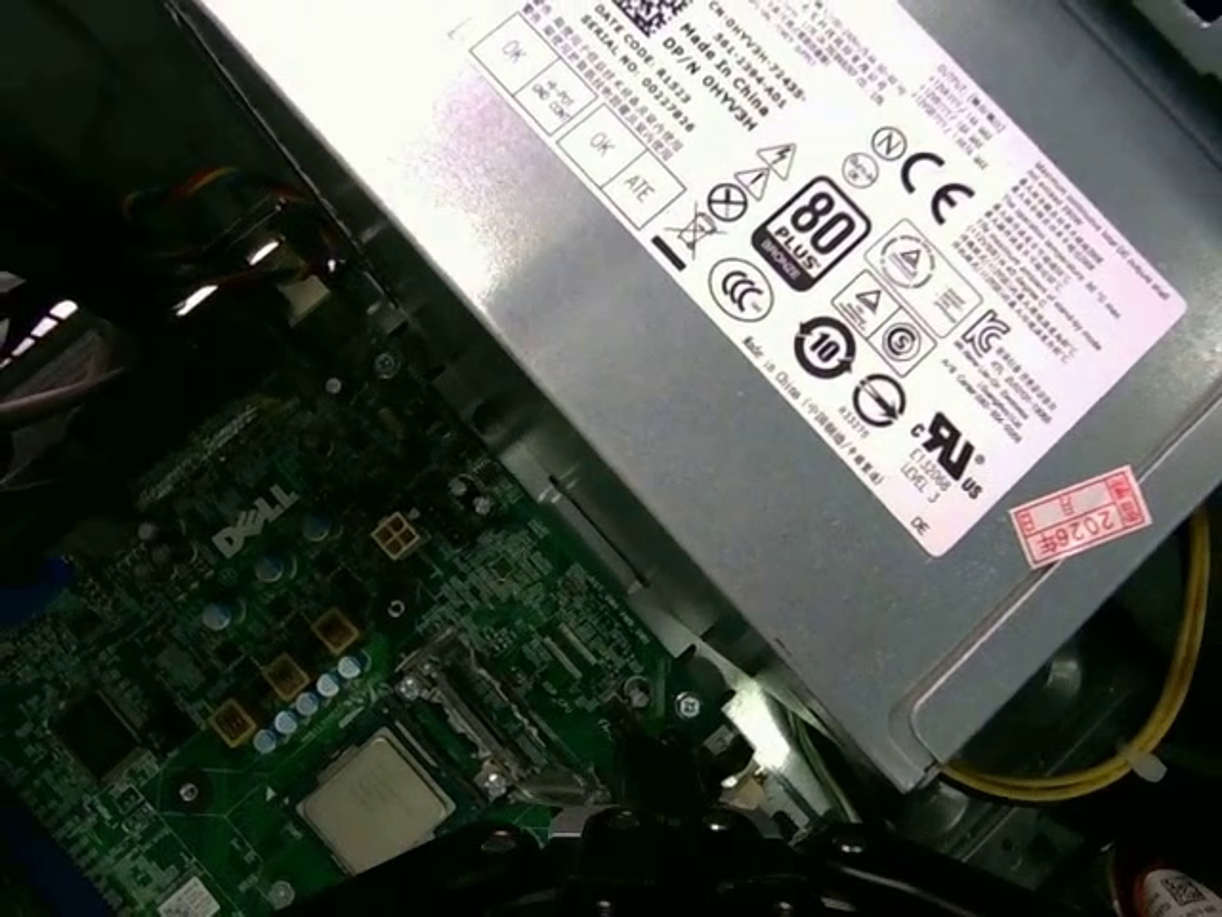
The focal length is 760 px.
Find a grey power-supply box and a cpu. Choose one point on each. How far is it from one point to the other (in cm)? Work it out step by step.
Grey power-supply box: pixel (766, 323), depth: about 8.3 cm
Cpu: pixel (375, 801), depth: about 20.5 cm
Offset in the image plane: about 13.5 cm
Depth offset = 20.5 - 8.3 = 12.2 cm
Straight-line distance = sqrt(offset in the image plane^2 + depth offset^2) = sqrt(13.5^2 + 12.2^2) = 18.2 cm
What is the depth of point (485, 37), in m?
0.084
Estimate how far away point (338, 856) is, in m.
0.205
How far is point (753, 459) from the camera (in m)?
0.082
